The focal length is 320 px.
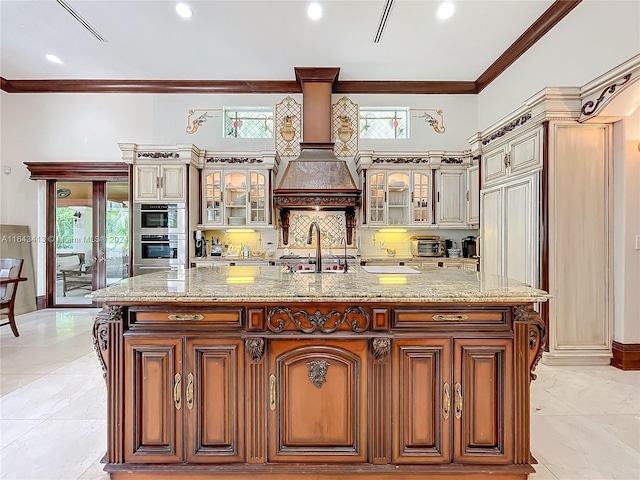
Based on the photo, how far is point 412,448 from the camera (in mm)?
1527

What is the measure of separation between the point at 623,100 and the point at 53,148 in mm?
7304

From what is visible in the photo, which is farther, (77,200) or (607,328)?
(77,200)

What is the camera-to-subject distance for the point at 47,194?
527 centimetres

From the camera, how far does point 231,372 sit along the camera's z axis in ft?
5.07

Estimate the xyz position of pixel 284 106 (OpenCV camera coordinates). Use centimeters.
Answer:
(-58, -219, 528)

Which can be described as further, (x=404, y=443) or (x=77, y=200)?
(x=77, y=200)

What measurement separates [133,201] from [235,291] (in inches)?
153

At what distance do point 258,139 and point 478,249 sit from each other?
3.80 metres

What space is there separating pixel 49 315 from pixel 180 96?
13.0ft

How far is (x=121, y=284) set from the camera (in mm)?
1789

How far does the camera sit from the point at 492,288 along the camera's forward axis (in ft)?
5.25

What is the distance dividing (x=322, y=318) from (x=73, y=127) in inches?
230

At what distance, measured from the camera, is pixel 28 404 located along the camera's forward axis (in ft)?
7.79

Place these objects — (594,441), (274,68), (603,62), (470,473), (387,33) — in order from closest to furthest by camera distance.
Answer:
(470,473) → (594,441) → (603,62) → (387,33) → (274,68)

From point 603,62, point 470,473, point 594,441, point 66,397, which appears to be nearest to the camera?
point 470,473

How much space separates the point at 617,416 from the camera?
2207 mm

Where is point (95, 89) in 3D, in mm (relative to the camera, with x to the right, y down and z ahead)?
(-3594, -2410, 5164)

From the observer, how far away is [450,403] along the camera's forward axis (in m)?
1.53

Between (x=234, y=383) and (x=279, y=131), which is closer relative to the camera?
(x=234, y=383)

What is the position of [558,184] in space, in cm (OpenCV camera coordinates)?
(221, -51, 299)

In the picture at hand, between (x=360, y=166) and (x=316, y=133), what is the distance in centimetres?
84

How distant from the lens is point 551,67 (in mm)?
3619
